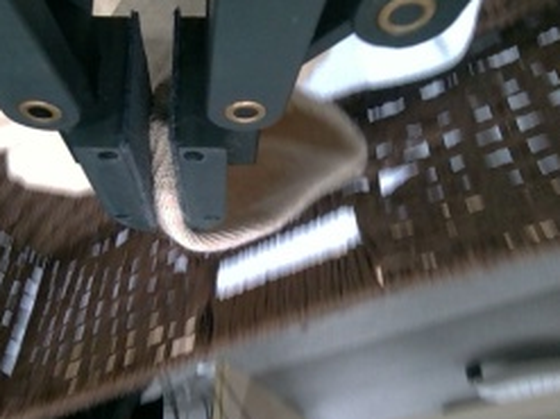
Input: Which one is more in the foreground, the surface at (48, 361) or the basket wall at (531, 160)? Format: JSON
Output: {"estimate": "basket wall at (531, 160)"}
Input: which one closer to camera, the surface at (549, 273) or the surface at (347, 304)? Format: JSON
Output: {"estimate": "surface at (347, 304)"}
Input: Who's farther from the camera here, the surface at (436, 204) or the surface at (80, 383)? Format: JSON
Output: {"estimate": "surface at (80, 383)"}
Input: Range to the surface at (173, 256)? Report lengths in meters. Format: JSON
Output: {"estimate_m": 0.266}
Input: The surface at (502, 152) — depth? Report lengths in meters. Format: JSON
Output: {"estimate_m": 0.205}
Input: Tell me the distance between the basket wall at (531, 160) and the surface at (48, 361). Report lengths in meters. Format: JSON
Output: {"estimate_m": 0.266}
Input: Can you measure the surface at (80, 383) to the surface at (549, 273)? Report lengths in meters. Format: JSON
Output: {"estimate_m": 1.423}
